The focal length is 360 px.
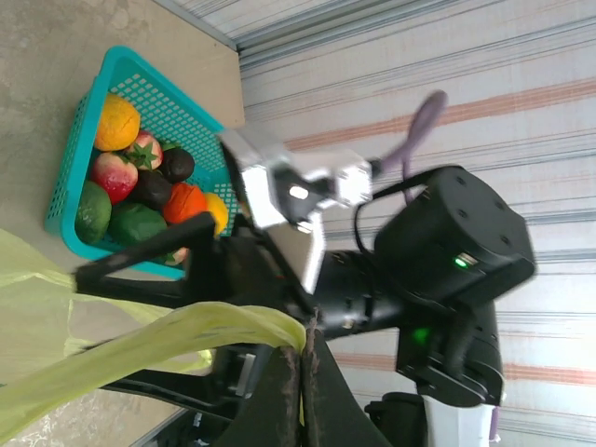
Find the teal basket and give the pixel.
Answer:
[70,154]

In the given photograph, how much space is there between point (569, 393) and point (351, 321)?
0.720 meters

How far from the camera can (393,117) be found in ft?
2.570

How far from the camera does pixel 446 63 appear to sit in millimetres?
732

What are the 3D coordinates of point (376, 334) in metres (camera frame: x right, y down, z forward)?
(0.188, 0.260, 0.828)

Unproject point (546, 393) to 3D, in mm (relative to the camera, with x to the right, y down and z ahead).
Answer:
(487, 333, 694)

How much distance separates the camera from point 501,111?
2.287ft

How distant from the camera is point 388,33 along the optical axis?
77.4 centimetres

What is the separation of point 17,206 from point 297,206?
16.07 inches

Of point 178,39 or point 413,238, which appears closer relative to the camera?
point 413,238

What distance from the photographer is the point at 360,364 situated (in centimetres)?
84.8

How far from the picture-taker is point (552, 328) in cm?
68.3

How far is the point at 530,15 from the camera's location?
0.666 meters

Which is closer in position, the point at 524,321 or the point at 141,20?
the point at 141,20

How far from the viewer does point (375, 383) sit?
835 millimetres

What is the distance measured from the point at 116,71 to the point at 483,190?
17.76 inches

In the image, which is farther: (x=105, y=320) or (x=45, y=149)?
(x=105, y=320)

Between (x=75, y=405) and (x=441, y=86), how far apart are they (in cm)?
82.2
